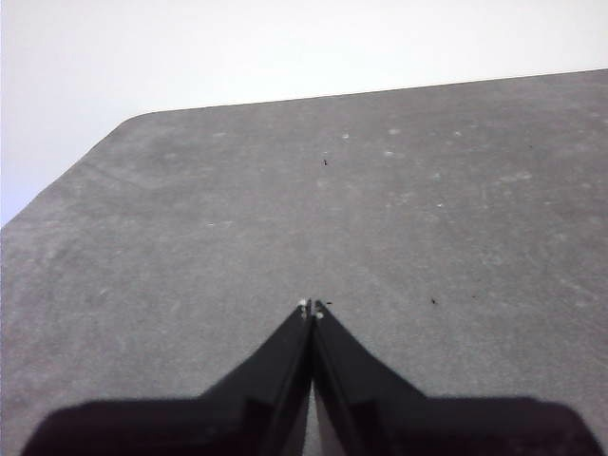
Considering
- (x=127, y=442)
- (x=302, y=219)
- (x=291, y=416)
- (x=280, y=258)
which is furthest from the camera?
(x=302, y=219)

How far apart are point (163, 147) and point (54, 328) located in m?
0.353

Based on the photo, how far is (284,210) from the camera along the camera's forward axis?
0.433 meters

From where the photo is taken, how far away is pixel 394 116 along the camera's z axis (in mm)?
634

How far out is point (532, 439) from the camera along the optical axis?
5.3 centimetres

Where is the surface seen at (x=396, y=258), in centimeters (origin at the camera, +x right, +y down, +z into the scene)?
(6.9, 2.5, 34.8)

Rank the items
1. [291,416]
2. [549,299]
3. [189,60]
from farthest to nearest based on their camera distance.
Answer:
[189,60], [549,299], [291,416]

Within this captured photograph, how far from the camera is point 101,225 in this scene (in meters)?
0.444

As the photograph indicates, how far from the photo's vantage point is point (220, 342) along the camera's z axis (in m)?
0.292

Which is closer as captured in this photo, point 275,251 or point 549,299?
point 549,299

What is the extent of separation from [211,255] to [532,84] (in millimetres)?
603

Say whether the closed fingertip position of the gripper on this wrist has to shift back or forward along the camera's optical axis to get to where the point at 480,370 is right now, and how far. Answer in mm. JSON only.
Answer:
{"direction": "forward", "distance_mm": 119}

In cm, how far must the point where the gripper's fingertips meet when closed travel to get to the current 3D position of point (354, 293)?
19.0

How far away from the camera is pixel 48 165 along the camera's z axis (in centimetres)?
81.0

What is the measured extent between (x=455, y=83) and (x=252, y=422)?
779mm

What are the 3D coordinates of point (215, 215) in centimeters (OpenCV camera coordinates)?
(-9.8, -1.4, 43.9)

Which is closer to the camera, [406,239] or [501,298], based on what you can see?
[501,298]

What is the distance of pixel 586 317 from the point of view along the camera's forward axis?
27.8 centimetres

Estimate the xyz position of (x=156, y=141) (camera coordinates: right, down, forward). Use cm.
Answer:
(-23.1, -13.1, 64.6)

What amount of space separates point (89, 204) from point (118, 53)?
358mm

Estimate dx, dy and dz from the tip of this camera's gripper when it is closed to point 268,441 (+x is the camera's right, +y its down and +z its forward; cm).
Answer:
(-0.7, 0.8, -6.2)

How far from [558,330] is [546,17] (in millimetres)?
614

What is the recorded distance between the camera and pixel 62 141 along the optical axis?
0.792 m

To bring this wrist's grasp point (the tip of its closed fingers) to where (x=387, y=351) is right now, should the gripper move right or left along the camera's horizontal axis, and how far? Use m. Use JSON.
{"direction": "right", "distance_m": 0.048}

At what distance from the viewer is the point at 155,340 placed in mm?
299

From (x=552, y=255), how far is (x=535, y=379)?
0.125 m

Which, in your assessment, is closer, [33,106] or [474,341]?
[474,341]
